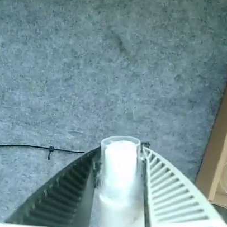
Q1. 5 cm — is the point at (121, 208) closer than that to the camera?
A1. No.

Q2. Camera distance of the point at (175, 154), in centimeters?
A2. 26.2 cm, roughly.

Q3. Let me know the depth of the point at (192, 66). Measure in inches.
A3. The camera is 10.2 in from the point at (192, 66).

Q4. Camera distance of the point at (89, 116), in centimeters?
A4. About 26.4 cm from the camera.

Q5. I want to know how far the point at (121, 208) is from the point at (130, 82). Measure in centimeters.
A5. Estimated: 16.0 cm.

